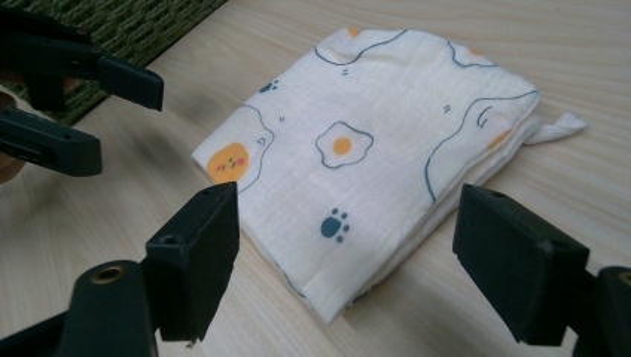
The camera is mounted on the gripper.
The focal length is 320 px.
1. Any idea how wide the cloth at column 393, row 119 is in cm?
15.4 cm
